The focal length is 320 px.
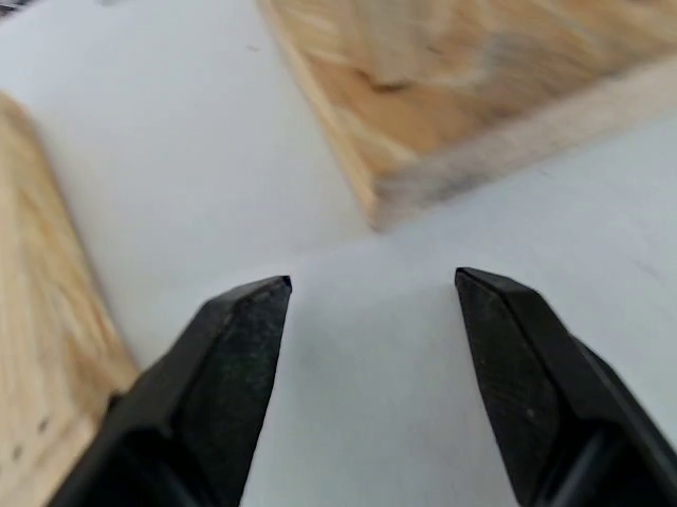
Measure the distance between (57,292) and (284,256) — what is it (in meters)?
0.08

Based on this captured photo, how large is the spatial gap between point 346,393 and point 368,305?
27mm

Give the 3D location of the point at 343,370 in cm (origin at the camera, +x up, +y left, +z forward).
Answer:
(-3.0, 0.4, 9.5)

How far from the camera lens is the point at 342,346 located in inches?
3.86

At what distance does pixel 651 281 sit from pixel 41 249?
0.20 m

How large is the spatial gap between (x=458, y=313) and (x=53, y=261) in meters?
0.14

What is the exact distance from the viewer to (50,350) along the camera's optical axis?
9.5 centimetres

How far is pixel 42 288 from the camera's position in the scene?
10.6cm

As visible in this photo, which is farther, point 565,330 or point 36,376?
point 36,376

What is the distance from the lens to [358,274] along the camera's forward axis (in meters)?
0.11

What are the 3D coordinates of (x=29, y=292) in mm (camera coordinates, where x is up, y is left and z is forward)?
(-7, 107, 104)

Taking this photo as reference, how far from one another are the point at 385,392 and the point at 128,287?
10.5 cm

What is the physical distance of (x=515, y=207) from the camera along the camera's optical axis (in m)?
0.11

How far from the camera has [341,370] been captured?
95mm

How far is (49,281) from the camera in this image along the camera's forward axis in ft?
0.36

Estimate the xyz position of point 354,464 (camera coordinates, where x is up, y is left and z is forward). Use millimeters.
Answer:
(-51, 1, 84)

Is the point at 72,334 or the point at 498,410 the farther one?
the point at 72,334

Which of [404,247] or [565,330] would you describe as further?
[404,247]

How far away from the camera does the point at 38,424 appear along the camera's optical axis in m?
0.09

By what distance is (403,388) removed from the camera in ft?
0.30

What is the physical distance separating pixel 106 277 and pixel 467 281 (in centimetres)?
13.3
